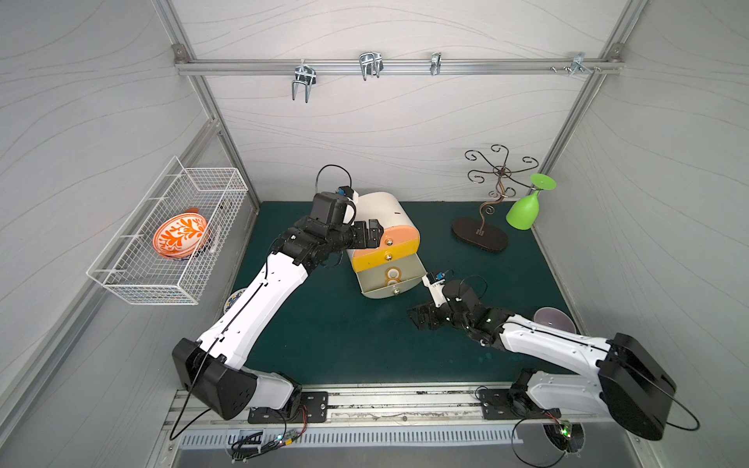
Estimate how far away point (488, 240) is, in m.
1.09
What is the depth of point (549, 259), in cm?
111.8
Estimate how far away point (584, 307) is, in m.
0.95
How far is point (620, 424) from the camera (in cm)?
45.4
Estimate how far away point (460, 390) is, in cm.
79.0
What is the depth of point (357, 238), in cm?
65.7
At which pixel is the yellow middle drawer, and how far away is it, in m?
(363, 261), 0.896 m
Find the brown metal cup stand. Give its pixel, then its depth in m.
(481, 234), 1.114 m
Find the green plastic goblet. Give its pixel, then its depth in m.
(522, 215), 0.888 m
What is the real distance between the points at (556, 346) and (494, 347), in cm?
14.2
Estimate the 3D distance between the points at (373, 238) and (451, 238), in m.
0.57
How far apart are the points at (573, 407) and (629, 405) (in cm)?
16.9
